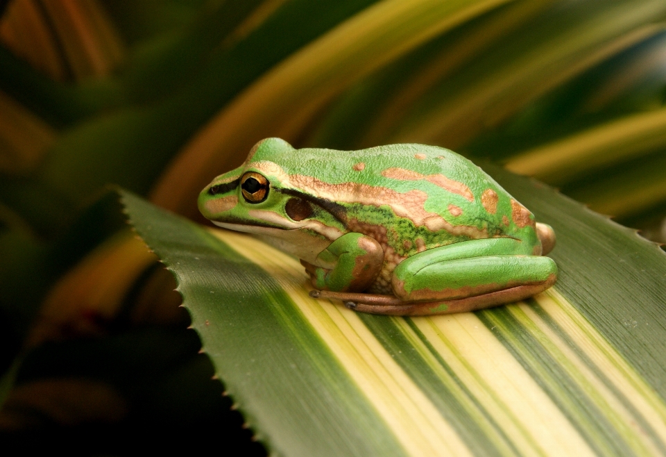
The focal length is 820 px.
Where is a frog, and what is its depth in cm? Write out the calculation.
Location: (389, 227)
Endpoints: (209, 185), (556, 266)
Apparent size = sqrt((556 - 209)^2 + (266 - 185)^2) = 356 px
Physical size: about 6.3 cm
Distance from the camera = focal length * physical size / apparent size = 820 * 6.3 / 356 = 14.5 cm
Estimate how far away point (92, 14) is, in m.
0.170
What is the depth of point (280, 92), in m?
0.171
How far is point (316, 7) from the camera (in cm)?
16.5
